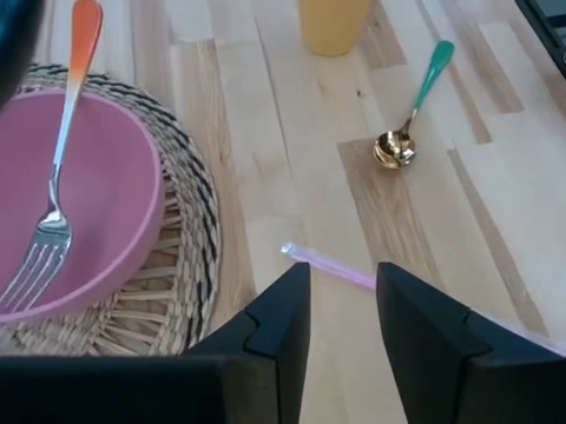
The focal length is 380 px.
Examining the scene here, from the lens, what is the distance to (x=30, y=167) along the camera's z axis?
28.3 cm

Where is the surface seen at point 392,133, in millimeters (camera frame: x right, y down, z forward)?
(92, -66, 314)

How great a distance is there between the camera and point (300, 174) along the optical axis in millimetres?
310

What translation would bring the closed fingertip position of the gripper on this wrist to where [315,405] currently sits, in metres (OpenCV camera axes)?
(0.002, 0.102, 0.129)

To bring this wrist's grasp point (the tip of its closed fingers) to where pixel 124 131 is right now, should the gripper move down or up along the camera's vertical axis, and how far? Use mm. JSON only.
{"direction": "up", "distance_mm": 73}

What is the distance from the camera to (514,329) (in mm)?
249

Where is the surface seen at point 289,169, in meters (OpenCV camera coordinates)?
(0.006, -0.035, 0.313)

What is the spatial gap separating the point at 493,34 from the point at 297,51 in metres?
0.20

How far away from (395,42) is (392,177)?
153mm

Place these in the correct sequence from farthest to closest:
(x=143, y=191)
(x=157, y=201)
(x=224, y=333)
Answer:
(x=143, y=191), (x=157, y=201), (x=224, y=333)

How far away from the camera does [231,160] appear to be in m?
0.32

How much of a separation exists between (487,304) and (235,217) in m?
0.19

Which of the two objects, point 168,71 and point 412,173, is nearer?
point 412,173

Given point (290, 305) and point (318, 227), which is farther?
point (318, 227)

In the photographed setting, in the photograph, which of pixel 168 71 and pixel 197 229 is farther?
pixel 168 71

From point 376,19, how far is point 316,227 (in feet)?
0.79

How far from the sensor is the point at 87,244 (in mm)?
285

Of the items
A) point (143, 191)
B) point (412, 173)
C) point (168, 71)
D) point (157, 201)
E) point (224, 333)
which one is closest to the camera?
point (224, 333)

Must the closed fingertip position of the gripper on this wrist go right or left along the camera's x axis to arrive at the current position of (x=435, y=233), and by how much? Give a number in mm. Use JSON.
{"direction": "right", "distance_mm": 97}

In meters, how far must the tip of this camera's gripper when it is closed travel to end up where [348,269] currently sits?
0.17

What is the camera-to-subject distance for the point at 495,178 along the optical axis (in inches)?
11.74

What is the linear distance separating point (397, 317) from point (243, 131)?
269 mm

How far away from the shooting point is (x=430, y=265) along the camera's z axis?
0.27 metres

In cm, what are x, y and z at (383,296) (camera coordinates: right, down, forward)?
(2.6, 2.2, 9.7)

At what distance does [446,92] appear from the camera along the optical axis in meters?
0.34

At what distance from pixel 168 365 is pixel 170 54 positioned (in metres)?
0.39

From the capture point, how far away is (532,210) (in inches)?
11.22
